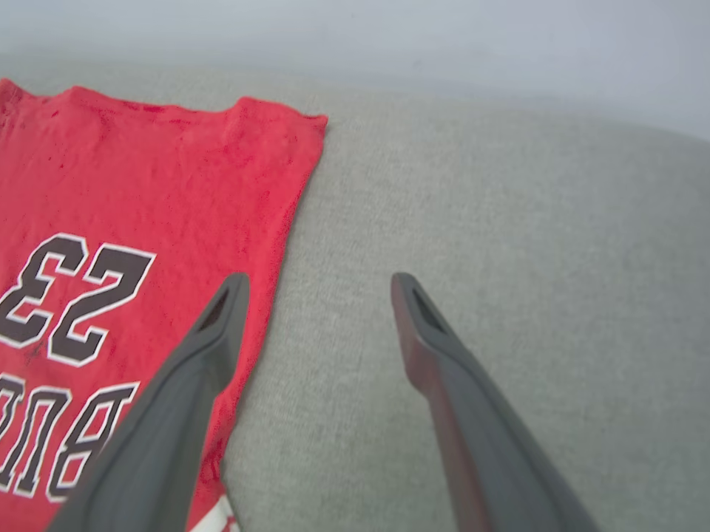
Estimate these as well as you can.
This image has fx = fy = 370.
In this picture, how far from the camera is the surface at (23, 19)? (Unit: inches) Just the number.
20.4
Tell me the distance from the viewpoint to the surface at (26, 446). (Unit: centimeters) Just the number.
18.4
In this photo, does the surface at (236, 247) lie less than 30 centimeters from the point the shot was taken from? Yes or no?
Yes.
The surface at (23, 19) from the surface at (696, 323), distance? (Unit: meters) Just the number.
0.931
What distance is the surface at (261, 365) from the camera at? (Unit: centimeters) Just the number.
21.0
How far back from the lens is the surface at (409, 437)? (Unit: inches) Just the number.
7.8
